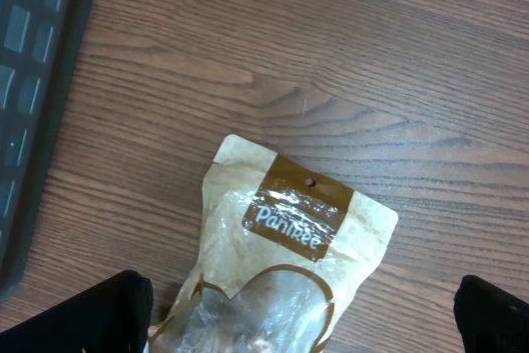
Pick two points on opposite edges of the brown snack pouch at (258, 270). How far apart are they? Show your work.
Actual size: about 12.7 cm
Edge pixels: (201, 247), (347, 306)
Size in pixels = sqrt((347 - 201)^2 + (306 - 247)^2) = 157 px
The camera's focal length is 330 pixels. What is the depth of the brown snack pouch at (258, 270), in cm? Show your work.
Depth = focal length * actual size / size in pixels = 330 * 12.7 / 157 = 26.7 cm
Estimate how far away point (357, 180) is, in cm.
26.8
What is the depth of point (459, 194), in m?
0.27
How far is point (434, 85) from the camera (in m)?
0.27
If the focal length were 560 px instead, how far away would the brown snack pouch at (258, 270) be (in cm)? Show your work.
Depth = focal length * actual size / size in pixels = 560 * 12.7 / 157 = 45.3 cm
